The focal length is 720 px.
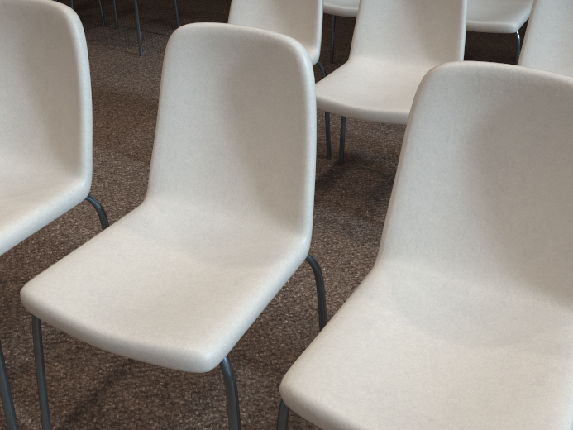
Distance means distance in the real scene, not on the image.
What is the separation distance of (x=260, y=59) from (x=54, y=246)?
1233 mm

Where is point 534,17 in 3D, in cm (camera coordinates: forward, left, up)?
(236, -83, 66)

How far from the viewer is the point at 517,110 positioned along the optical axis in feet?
4.37

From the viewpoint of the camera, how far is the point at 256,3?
289 cm

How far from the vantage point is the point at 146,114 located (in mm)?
3467

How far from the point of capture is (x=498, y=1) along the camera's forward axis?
3.54 metres

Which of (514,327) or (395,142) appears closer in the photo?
(514,327)

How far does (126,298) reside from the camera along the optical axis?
4.74ft

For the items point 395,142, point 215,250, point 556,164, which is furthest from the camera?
point 395,142

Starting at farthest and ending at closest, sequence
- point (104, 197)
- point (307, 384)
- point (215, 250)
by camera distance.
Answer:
1. point (104, 197)
2. point (215, 250)
3. point (307, 384)

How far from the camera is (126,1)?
5479 mm

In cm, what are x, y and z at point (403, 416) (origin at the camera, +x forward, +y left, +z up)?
(117, -18, -31)

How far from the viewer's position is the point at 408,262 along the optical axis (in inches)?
58.8

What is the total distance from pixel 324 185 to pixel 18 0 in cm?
139

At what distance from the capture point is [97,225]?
2.58 meters

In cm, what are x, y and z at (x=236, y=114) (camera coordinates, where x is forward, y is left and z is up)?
(164, 12, 23)

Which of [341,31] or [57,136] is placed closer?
[57,136]

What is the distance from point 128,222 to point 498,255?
810mm

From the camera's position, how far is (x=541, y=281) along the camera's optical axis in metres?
1.39

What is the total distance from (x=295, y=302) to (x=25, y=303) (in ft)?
3.01

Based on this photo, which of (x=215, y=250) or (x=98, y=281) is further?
(x=215, y=250)

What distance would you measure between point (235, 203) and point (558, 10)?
54.5 inches

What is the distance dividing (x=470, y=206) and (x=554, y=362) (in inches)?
13.3
